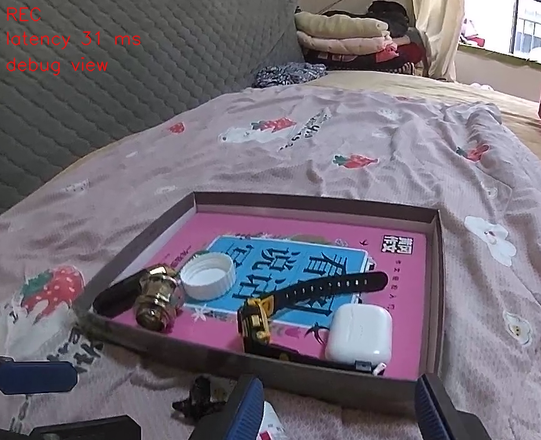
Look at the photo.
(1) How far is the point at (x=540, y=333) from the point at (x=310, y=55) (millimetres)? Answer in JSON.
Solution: {"answer_mm": 1944}
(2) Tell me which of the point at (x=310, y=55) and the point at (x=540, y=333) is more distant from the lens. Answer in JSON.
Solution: {"answer": "point at (x=310, y=55)"}
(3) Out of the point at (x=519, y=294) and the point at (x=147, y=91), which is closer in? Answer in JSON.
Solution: {"answer": "point at (x=519, y=294)"}
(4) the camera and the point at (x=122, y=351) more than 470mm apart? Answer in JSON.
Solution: {"answer": false}
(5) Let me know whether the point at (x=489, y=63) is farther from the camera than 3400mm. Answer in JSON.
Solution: {"answer": false}
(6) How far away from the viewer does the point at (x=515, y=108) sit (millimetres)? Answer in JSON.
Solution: {"answer_mm": 1058}
